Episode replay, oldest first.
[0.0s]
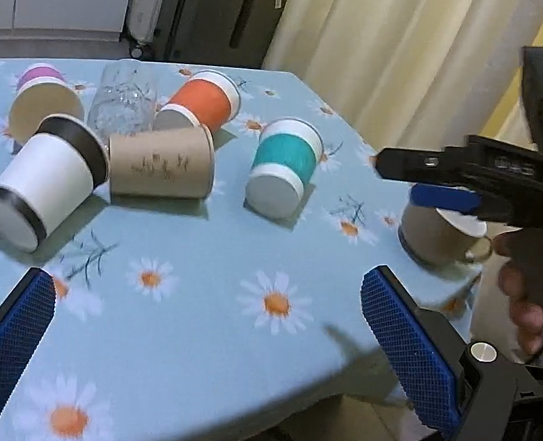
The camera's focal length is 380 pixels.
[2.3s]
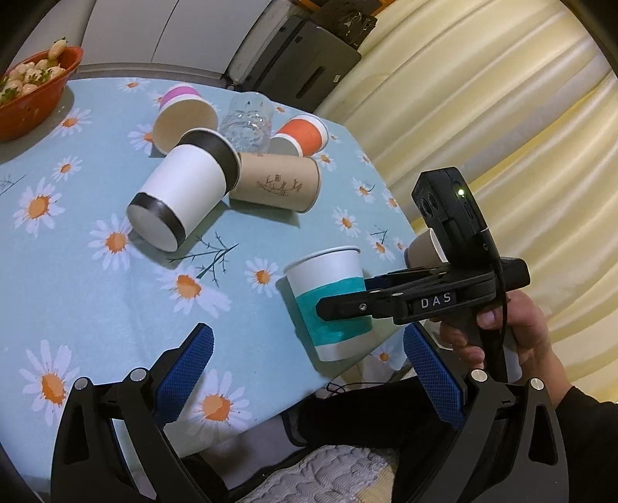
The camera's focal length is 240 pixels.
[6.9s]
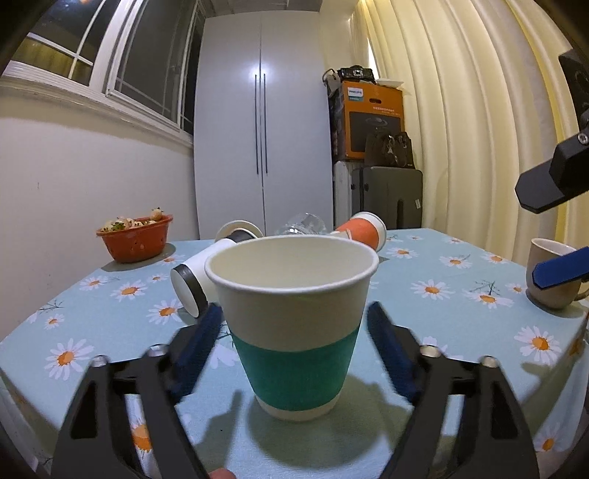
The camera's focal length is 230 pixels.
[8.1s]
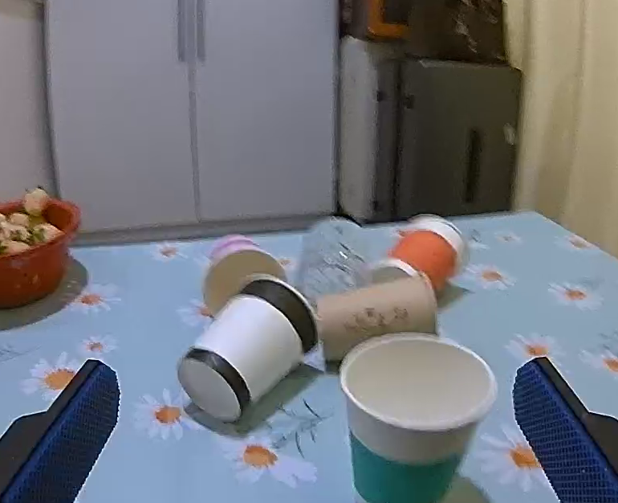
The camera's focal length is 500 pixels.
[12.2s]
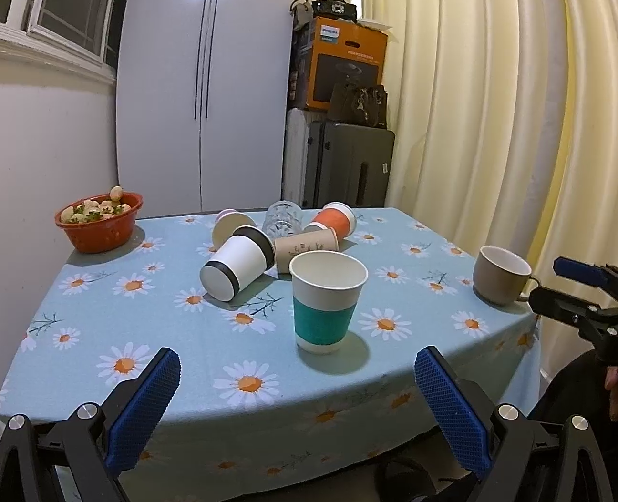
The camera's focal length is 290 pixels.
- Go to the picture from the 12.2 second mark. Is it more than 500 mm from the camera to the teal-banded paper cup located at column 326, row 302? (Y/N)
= N
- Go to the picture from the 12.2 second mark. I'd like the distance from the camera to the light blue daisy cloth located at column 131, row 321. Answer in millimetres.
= 301
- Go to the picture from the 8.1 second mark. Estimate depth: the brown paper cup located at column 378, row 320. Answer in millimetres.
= 365
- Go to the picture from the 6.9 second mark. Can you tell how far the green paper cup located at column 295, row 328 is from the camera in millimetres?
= 71
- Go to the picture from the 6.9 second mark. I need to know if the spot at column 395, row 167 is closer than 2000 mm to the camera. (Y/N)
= Y
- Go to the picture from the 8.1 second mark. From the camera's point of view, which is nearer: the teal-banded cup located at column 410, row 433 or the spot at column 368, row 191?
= teal-banded cup located at column 410, row 433
